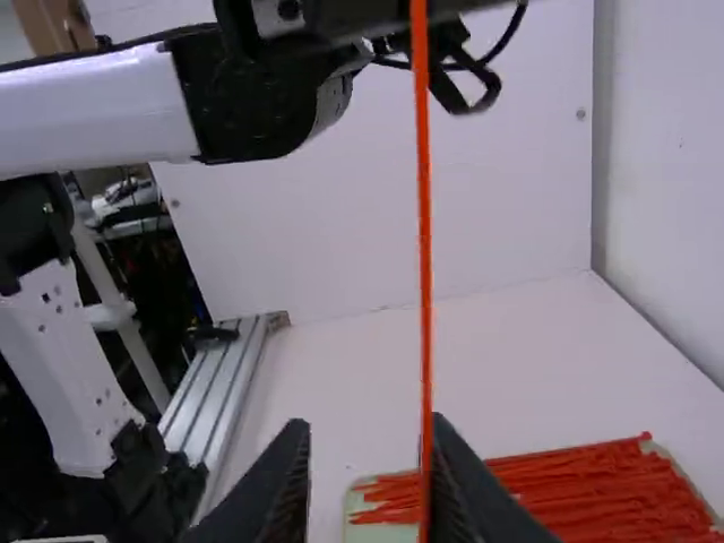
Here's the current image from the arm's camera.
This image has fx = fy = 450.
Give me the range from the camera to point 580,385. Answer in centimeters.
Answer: 61.6 centimeters
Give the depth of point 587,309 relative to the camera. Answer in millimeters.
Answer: 763 millimeters
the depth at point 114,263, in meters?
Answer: 1.707 meters
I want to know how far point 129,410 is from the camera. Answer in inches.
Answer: 16.3 inches
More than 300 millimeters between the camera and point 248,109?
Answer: no
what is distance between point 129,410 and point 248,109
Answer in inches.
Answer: 13.4 inches
